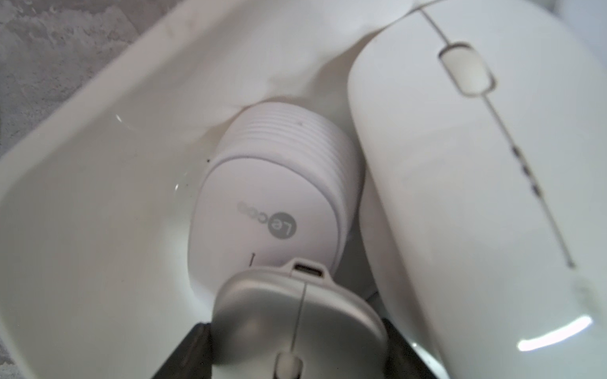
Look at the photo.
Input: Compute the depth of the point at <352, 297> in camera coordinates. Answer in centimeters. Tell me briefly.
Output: Somewhere near 7.5 centimeters.
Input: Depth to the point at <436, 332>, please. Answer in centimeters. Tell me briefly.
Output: 6.5 centimeters.
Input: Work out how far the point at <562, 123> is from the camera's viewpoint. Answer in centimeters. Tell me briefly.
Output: 6.3 centimeters or so.
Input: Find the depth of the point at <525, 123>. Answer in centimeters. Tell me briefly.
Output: 6.3 centimeters from the camera.
